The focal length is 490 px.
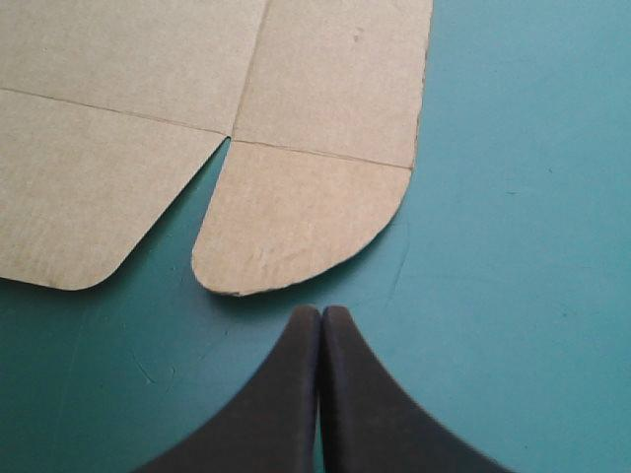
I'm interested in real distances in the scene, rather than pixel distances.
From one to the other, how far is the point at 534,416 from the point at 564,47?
0.210 m

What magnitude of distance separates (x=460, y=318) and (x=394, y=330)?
3.1 centimetres

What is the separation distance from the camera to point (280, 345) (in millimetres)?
97

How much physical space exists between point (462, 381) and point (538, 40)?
0.207m

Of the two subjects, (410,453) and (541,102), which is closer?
(410,453)

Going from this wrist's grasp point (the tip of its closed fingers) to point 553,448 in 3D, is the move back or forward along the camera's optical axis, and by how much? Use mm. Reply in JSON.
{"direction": "forward", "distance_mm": 77}

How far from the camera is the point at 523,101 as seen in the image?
27.4 cm

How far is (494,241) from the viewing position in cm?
23.6

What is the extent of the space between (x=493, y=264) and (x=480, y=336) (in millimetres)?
36

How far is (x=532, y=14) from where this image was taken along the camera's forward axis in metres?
0.302

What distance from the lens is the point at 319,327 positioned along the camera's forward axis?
10.5 cm

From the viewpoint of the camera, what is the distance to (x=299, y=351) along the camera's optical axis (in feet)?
0.308

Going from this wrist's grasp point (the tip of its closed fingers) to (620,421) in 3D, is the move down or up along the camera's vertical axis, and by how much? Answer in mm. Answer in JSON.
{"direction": "down", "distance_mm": 54}

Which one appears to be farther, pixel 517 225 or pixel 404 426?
pixel 517 225

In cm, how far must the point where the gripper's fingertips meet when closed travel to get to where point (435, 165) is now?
15.6

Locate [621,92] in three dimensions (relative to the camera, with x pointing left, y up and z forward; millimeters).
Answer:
(-174, 69, 278)

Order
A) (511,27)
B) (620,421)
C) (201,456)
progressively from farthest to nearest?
(511,27), (620,421), (201,456)

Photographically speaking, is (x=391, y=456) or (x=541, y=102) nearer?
(x=391, y=456)

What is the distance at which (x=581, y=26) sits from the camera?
0.299m

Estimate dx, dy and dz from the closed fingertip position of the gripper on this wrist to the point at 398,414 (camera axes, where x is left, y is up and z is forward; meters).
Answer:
(-0.011, 0.002, -0.048)

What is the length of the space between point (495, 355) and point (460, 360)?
0.016 metres

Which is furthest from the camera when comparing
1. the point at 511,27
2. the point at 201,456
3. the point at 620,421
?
the point at 511,27

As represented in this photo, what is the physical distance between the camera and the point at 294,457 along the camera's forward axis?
0.062 metres

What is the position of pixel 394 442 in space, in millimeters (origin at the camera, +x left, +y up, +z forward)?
(-11, -31, 66)

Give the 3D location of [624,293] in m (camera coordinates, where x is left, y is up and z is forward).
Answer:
(-0.143, -0.037, 0.227)

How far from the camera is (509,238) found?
0.237 metres
